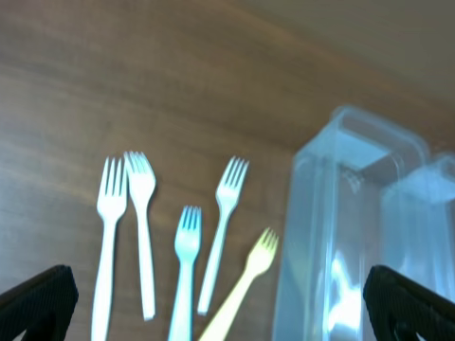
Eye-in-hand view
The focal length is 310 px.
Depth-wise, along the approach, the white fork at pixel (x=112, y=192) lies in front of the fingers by 20 cm.
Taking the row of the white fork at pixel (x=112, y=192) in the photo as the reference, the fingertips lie below it.
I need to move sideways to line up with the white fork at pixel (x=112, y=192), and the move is 11 cm to the left.
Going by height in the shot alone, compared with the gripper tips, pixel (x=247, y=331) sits lower.
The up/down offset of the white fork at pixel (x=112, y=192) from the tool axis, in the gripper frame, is 8 cm down.
